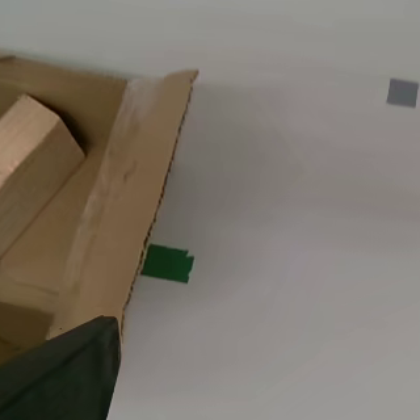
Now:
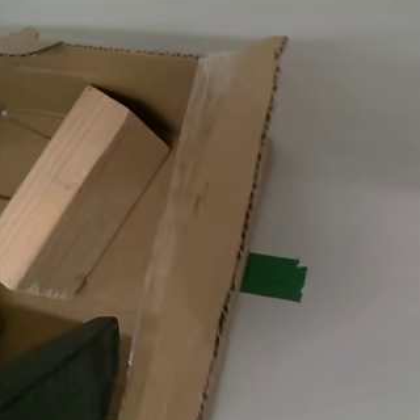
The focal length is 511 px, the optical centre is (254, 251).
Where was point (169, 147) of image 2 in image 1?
[85, 154]
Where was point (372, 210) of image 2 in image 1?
[246, 215]
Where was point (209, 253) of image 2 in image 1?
[135, 206]
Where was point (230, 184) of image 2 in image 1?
[153, 160]
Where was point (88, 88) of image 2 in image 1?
[24, 96]
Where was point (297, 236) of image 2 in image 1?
[187, 233]
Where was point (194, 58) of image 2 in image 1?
[124, 81]
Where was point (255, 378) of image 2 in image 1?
[146, 344]
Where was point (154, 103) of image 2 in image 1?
[79, 115]
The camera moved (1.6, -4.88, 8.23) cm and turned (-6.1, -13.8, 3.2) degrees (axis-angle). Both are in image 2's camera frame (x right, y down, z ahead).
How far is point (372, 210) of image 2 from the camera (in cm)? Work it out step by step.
Same point in image 1: (246, 215)
Lens distortion: small
Without the rotation = (246, 215) rotated by (6.1, 13.8, -3.2) degrees = (368, 155)
Shift in y = 155 − 210 = -55 px
Pixels from centre = 155 − 251 = -96 px
Depth = (focal length × move down − pixels from centre × move ahead) / shift = (511 × (-4.88) − (-96) × 8.23) / (-55) = (-2493.68 − (-790.08)) / (-55) = -1703.6 / (-55) = 31.0 cm
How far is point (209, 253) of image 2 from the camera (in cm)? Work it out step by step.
Same point in image 1: (135, 206)
Lens distortion: small
Without the rotation = (135, 206) rotated by (6.1, 13.8, -3.2) degrees = (256, 155)
Shift in y = 155 − 253 = -98 px
Pixels from centre = 155 − 251 = -96 px
Depth = (focal length × move down − pixels from centre × move ahead) / shift = (511 × (-4.88) − (-96) × 8.23) / (-98) = (-2493.68 − (-790.08)) / (-98) = -1703.6 / (-98) = 17.4 cm
